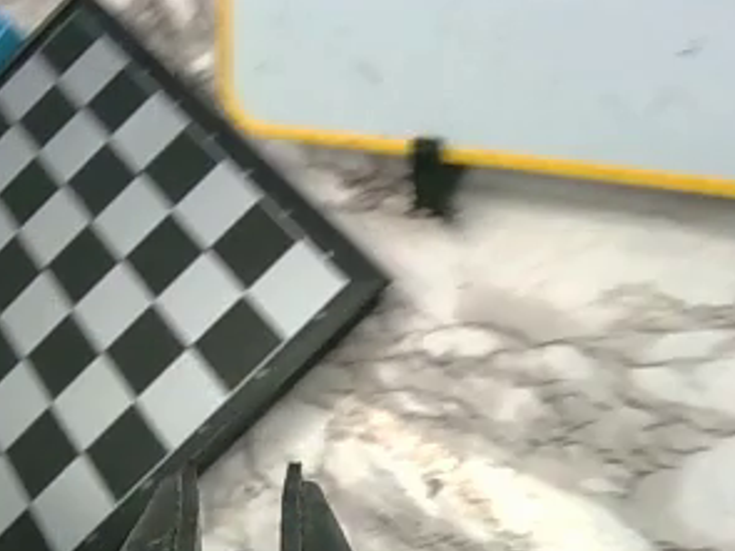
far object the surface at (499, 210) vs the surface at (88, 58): the surface at (88, 58)
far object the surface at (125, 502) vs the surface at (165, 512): the surface at (125, 502)
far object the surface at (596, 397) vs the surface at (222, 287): the surface at (222, 287)
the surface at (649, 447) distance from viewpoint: 14.5 inches
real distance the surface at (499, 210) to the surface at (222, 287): 5.1 inches
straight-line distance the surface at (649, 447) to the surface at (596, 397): 1.1 inches
